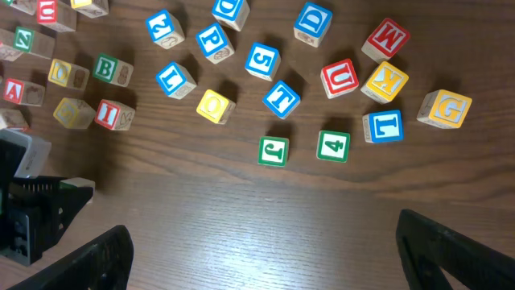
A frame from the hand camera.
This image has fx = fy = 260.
The yellow cube at (385, 84) measures 1.2 in across.
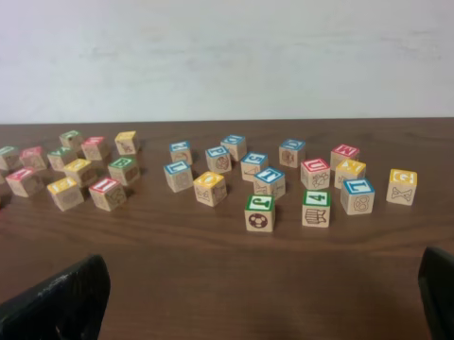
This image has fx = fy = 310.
The wooden cube at (261, 202) measures 1.3 in across.
